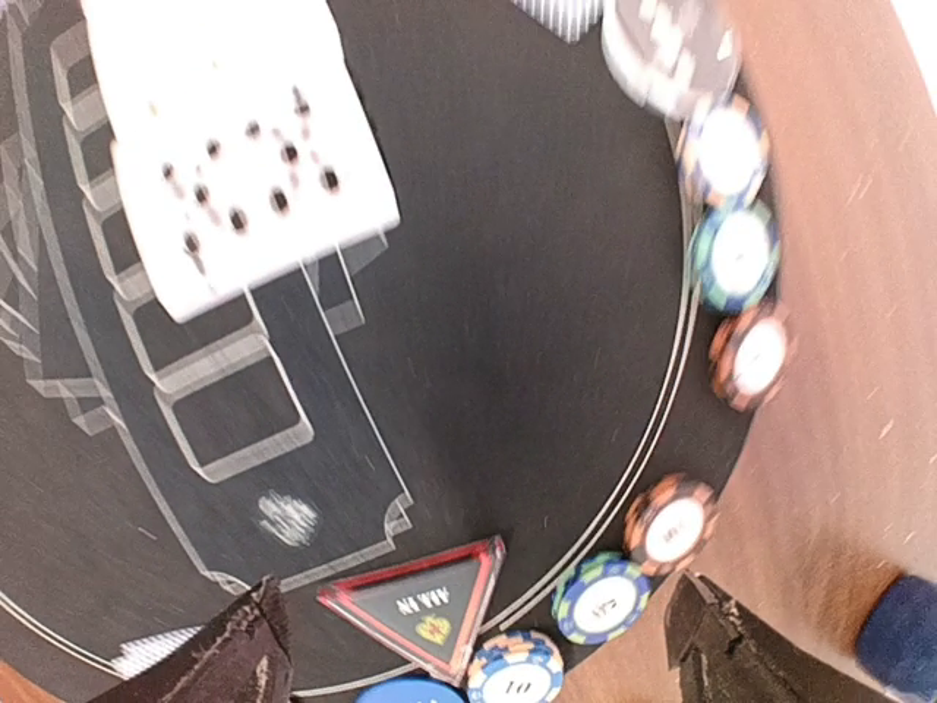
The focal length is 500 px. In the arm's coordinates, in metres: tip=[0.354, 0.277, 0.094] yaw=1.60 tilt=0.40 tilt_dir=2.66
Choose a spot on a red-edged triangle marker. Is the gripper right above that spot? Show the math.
Red-edged triangle marker: pixel (420, 607)
Going straight down, the gripper lands at: (437, 486)
Gap right in the picture ≈ -0.008 m
Gap up in the picture ≈ -0.047 m
Picture right, in the arm's axes = (cos(yaw), sin(yaw)) = (cos(1.60), sin(1.60)) = (-0.029, 1.000)
Picture up, in the arm's axes = (-sin(yaw), cos(yaw)) = (-1.000, -0.029)
Move = gap right × picture right + gap up × picture up = -0.008 × (-0.029, 1.000) + (-0.047) × (-1.000, -0.029) = (0.047, -0.007) m
Target = tip + move = (0.354, 0.277) + (0.047, -0.007) = (0.401, 0.270) m
Distance to move = √(0.047² + (-0.007)²) = 0.048 m
Lined up (within 0.02 m)? 0.048 ≥ 0.02, so no
